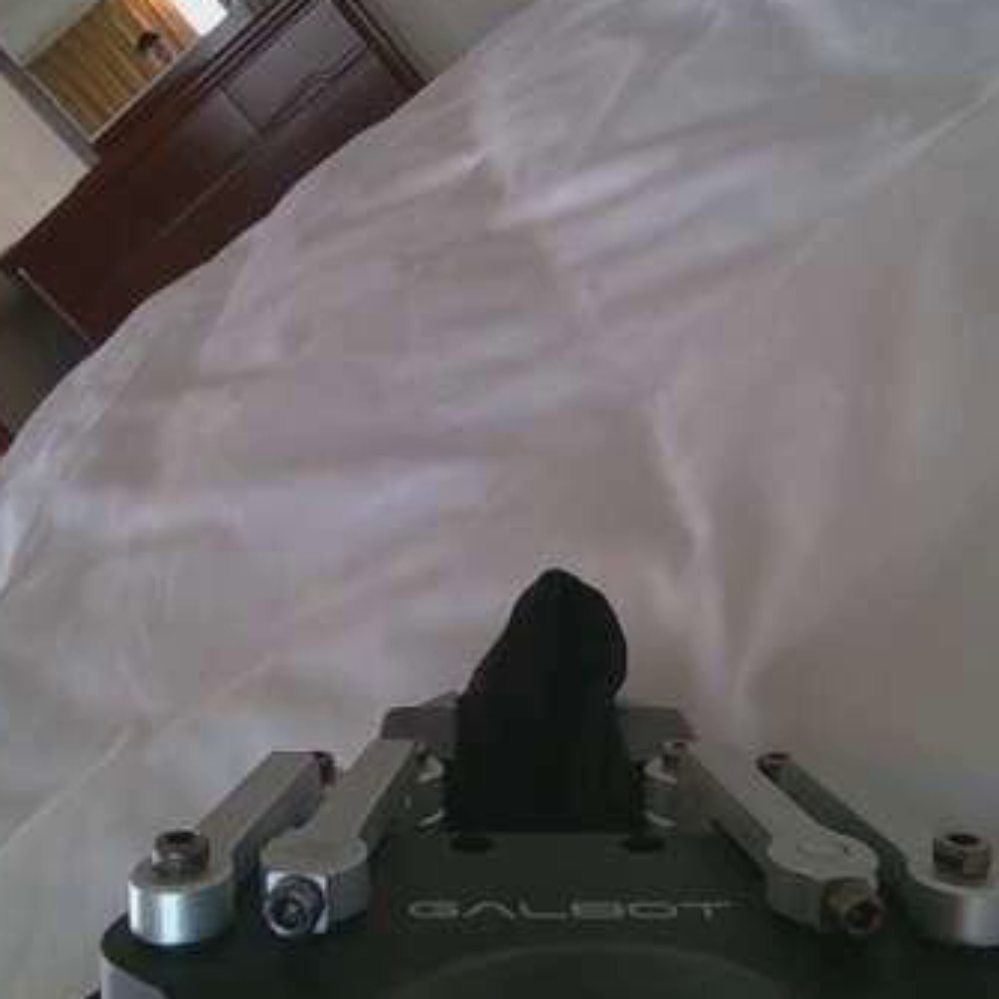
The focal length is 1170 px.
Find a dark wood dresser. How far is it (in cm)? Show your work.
Pixel: (210, 150)
Opposite edges: (34, 290), (377, 23)
Span in the image = √((377 − 34)² + (290 − 23)²) = 435 px
True span ≈ 114.7 cm
Distance from the camera = focal length × true span ÷ span in the image = 1170 × 114.7 ÷ 435 = 308.5 cm
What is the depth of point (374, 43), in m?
2.880
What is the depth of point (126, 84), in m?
3.301
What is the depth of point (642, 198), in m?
0.469
